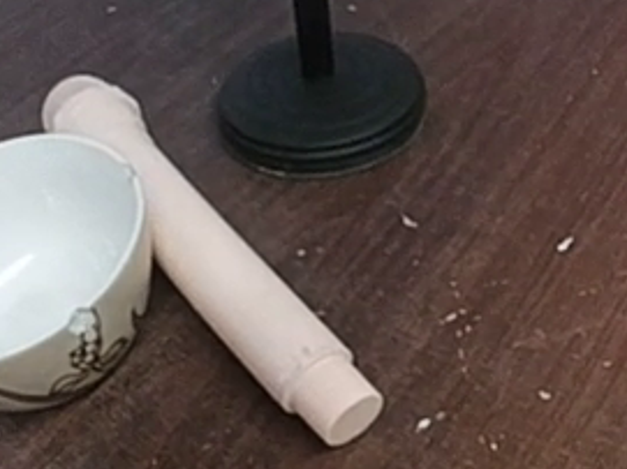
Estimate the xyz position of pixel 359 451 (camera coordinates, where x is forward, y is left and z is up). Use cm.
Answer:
(26.6, -1.5, -7.6)

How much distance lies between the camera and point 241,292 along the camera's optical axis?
286 millimetres

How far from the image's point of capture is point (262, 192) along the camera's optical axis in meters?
0.37

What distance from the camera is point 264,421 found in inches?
11.02

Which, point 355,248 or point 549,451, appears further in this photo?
point 355,248

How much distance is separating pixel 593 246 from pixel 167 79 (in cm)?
26.0

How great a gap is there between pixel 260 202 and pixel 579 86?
182mm

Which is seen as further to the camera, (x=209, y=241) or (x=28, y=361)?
(x=209, y=241)

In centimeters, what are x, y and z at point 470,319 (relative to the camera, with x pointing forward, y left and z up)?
(29.9, -6.1, -3.4)

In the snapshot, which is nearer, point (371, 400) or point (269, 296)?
point (371, 400)

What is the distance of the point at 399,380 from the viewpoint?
0.933 feet

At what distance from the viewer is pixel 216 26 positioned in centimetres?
48.4

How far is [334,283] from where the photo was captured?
322 millimetres

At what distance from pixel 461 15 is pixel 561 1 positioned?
67 millimetres

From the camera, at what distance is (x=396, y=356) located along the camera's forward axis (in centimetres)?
29.2

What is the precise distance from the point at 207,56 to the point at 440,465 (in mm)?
293

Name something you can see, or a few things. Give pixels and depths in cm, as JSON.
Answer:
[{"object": "cream-pink microphone", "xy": [209, 262], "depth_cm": 29.7}, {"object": "white bowl", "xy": [12, 262], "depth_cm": 32.0}]

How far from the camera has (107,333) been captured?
26.0 centimetres
